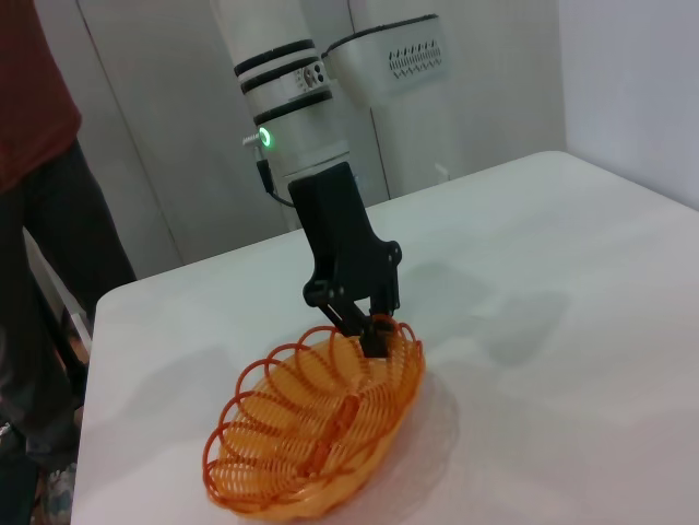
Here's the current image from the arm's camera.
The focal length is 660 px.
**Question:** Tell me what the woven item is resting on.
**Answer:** A white table

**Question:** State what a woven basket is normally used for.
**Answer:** It is used for holding or serving things such as bread or fruit.

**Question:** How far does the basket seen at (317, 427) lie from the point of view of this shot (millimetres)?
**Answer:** Approximately 452 mm

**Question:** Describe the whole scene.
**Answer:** A white robot arm with a black gripper reaches down to the rim of an orange woven basket on a white table. A person in dark trousers and a reddish top stands at the left. Pale grey and white surfaces fill the background.

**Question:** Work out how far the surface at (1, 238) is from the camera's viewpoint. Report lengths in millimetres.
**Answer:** Approximately 1244 mm

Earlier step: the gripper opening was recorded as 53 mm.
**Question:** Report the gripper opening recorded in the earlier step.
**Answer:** 53 mm

